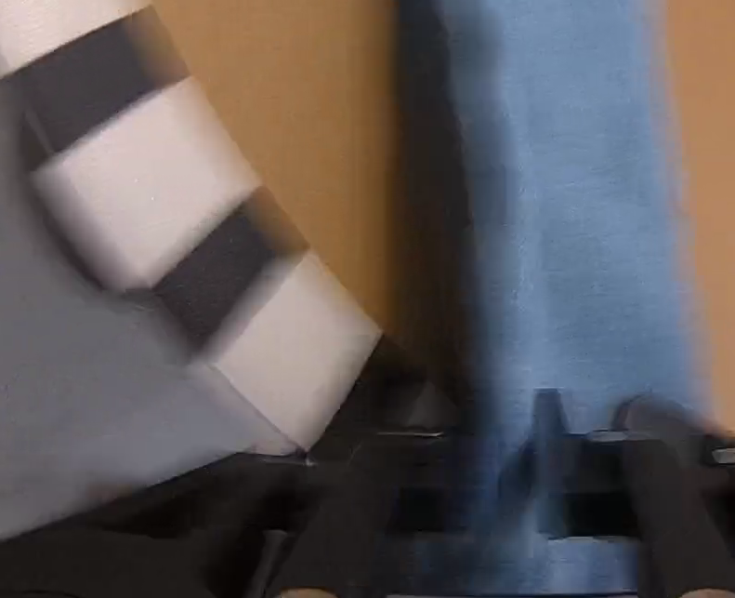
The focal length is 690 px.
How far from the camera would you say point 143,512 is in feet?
0.28

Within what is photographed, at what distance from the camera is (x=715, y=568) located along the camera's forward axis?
63mm

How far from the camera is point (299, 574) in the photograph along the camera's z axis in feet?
0.23

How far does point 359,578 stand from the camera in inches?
2.72

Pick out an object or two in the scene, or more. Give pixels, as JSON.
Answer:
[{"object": "blue jeans", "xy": [542, 75]}]
